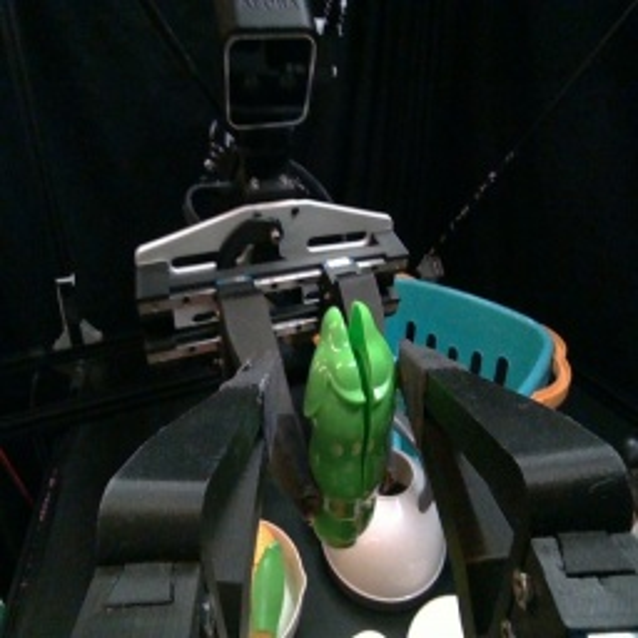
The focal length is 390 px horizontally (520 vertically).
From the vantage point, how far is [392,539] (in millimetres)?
317

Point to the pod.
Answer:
(352,402)

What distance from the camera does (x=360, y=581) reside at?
12.59 inches

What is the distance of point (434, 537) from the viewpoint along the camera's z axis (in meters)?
0.326
